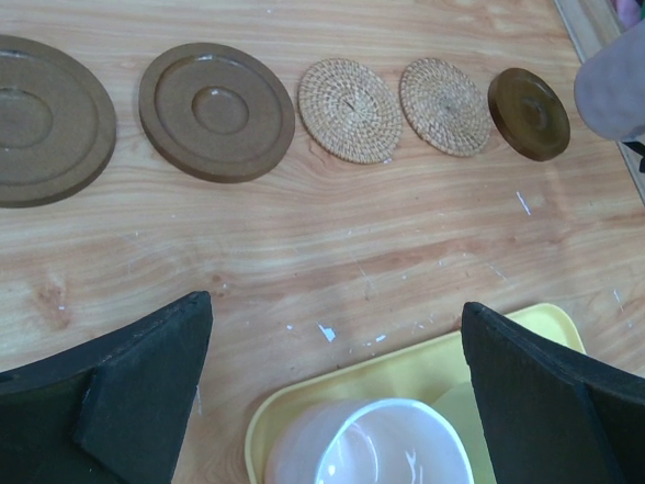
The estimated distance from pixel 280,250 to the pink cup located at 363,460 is 0.148 m.
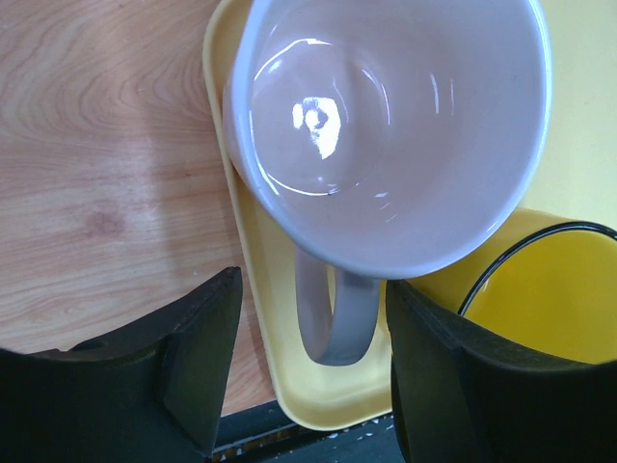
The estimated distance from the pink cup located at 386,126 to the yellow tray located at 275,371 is 0.133 m.
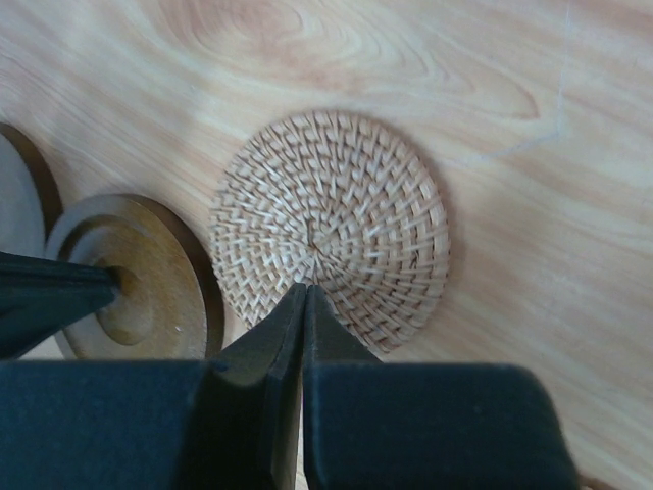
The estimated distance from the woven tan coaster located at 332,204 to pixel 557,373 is 0.097 m.
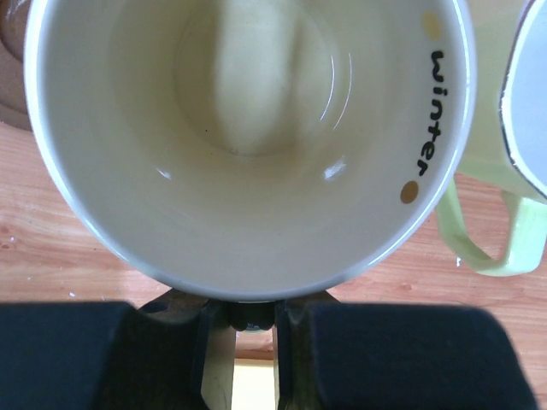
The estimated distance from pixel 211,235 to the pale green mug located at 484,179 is 0.109 m.
